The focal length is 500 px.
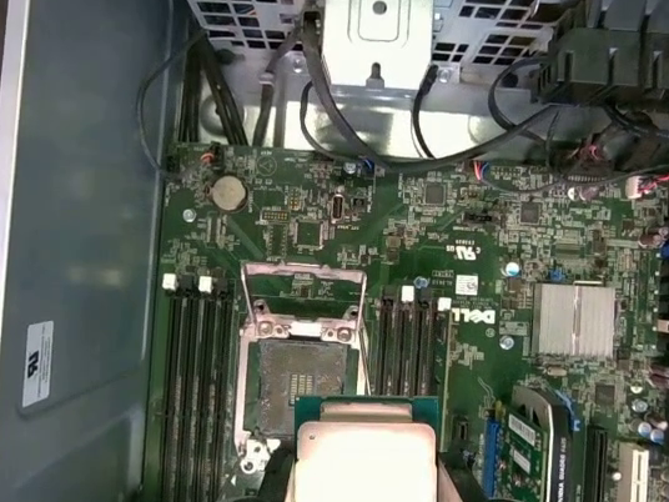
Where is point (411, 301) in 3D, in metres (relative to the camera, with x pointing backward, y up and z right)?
(-0.285, -0.029, 0.044)

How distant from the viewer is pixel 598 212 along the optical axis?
0.298 meters

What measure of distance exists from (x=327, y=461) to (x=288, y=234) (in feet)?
0.558

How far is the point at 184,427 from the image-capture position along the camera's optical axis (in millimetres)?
289

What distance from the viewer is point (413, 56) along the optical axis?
0.221 metres

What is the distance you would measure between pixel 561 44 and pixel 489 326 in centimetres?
15.6

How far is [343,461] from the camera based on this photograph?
0.147 metres

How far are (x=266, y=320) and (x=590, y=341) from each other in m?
0.189

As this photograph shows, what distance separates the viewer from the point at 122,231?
249 millimetres

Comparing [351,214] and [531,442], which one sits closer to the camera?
[531,442]

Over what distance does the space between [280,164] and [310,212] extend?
3.5 cm

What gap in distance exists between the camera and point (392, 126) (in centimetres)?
31.5

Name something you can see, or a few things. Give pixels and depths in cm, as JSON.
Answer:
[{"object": "cpu", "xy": [365, 498], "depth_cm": 14.6}]

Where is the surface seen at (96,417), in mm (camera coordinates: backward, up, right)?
(-236, -81, -115)

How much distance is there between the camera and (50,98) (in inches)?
6.80

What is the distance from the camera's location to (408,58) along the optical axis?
0.221 metres

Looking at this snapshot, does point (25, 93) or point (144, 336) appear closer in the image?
point (25, 93)

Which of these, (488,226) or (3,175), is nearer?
(3,175)
